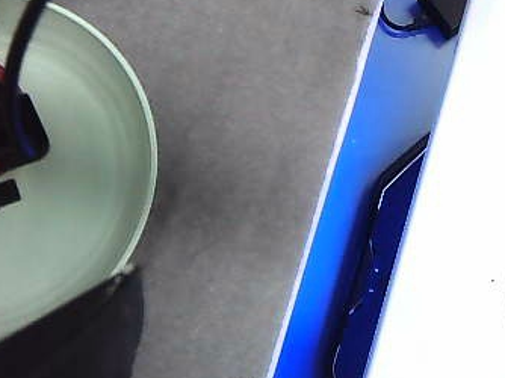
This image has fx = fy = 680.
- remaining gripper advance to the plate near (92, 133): 0.245 m
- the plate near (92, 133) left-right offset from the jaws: left 0.132 m
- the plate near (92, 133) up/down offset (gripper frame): down 0.055 m
